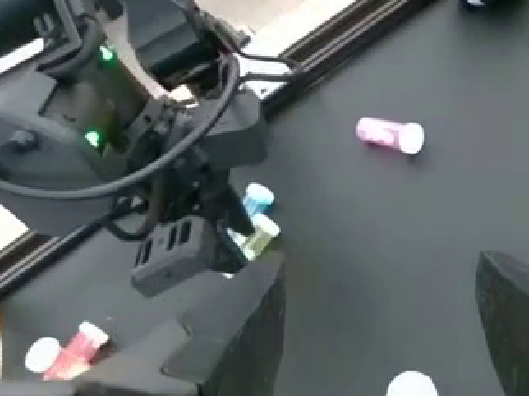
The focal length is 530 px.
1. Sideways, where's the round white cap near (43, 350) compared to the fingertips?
left: 24.6cm
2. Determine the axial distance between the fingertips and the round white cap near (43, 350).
about 26.0cm
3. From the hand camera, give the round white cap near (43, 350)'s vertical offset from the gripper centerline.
down: 22.7cm
